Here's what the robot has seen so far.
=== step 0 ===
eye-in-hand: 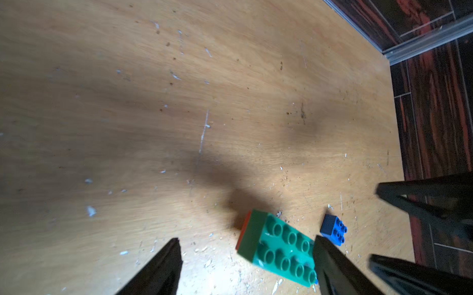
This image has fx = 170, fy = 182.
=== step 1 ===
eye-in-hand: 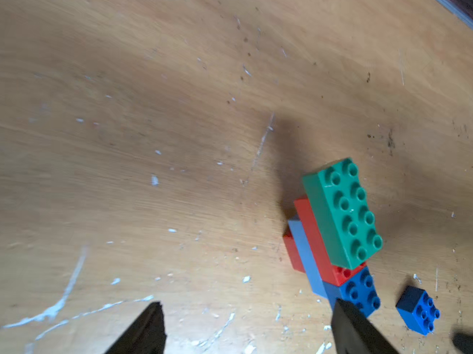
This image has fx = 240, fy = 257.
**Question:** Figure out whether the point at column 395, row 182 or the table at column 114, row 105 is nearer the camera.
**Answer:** The table at column 114, row 105.

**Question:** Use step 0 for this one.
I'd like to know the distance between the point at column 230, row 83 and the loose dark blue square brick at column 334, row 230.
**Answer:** 25.6 centimetres.

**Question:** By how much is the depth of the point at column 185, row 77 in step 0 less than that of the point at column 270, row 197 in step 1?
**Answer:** 4.5 centimetres.

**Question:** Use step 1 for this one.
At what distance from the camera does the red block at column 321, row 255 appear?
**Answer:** 17.7 centimetres.

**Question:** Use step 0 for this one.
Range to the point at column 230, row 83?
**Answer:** 20.8 centimetres.

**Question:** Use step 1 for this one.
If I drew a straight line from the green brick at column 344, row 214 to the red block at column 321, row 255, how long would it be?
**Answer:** 3.7 centimetres.

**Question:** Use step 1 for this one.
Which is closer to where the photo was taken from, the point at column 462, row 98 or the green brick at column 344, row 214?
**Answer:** The green brick at column 344, row 214.

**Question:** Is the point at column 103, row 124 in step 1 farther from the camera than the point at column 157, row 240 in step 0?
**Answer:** Yes.

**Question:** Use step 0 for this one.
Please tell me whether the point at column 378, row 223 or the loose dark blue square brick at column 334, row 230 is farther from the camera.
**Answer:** The point at column 378, row 223.

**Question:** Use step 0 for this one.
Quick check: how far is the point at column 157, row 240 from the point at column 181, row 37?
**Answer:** 18.6 centimetres.

